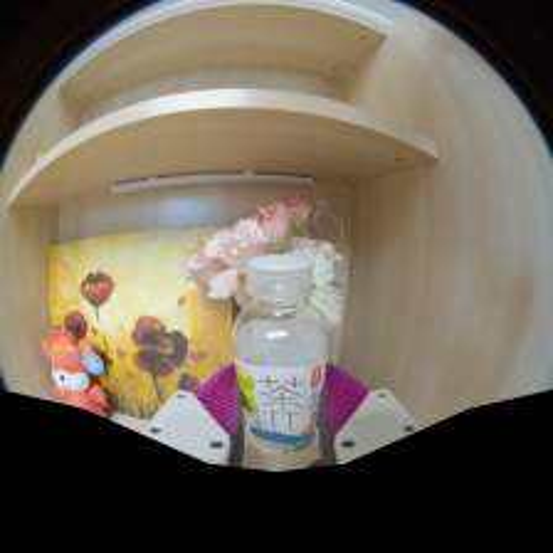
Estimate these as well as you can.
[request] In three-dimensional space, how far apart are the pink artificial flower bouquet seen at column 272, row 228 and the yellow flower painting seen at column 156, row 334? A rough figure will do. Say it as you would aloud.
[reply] twenty-eight centimetres
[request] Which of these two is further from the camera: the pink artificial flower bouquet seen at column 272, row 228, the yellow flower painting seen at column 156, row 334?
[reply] the yellow flower painting
